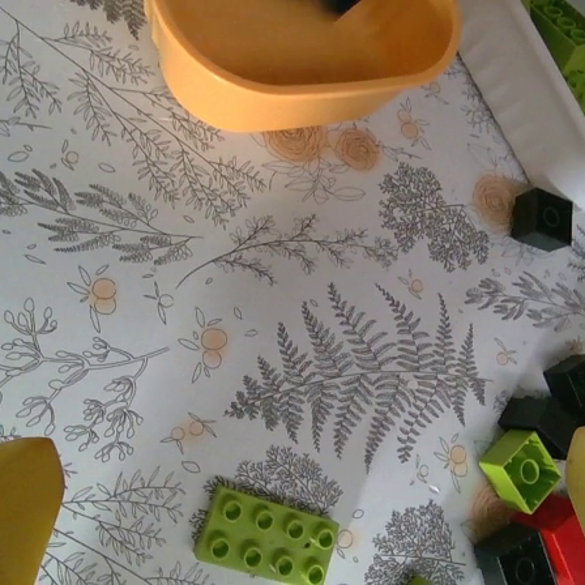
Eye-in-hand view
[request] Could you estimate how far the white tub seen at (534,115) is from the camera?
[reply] about 31.9cm
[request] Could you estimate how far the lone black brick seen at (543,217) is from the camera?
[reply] about 32.4cm
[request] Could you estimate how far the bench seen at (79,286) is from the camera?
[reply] about 23.8cm
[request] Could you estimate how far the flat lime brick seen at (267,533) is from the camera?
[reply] about 23.8cm
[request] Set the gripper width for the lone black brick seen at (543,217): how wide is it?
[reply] about 3.8cm
